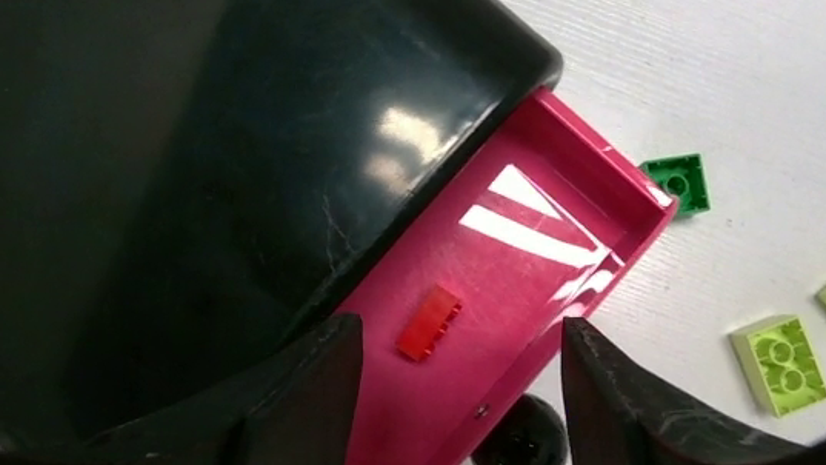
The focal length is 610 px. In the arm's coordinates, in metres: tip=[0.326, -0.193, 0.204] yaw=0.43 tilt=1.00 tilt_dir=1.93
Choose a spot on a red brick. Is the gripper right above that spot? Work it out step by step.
Red brick: pixel (429, 322)
Where the gripper would land: (451, 329)
Error right in the image: about -0.007 m
Error up in the image: about 0.002 m
Image right, in the arm's axes = (cos(yaw), sin(yaw)) = (cos(0.43), sin(0.43)) = (0.909, 0.417)
Image up, in the arm's axes = (-sin(yaw), cos(yaw)) = (-0.417, 0.909)
Move = error right * image right + error up * image up = -0.007 * (0.909, 0.417) + 0.002 * (-0.417, 0.909) = (-0.007, -0.001) m
New position = tip + move = (0.326, -0.193) + (-0.007, -0.001) = (0.319, -0.194) m
Distance to move = sqrt((-0.007)^2 + (-0.001)^2) = 0.007 m
Lined up (within 0.02 m)? 0.007 < 0.02, so yes
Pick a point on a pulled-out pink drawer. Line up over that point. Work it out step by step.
Pulled-out pink drawer: pixel (531, 217)
Where the gripper would land: (451, 329)
Error right in the image: about 0.027 m
Error up in the image: about 0.036 m
Image right, in the arm's axes = (cos(yaw), sin(yaw)) = (cos(0.43), sin(0.43)) = (0.909, 0.417)
Image up, in the arm's axes = (-sin(yaw), cos(yaw)) = (-0.417, 0.909)
Move = error right * image right + error up * image up = 0.027 * (0.909, 0.417) + 0.036 * (-0.417, 0.909) = (0.010, 0.044) m
New position = tip + move = (0.326, -0.193) + (0.010, 0.044) = (0.336, -0.149) m
Distance to move = sqrt(0.010^2 + 0.044^2) = 0.045 m
Lined up to begin with (within 0.02 m)? 0.045 >= 0.02, so no
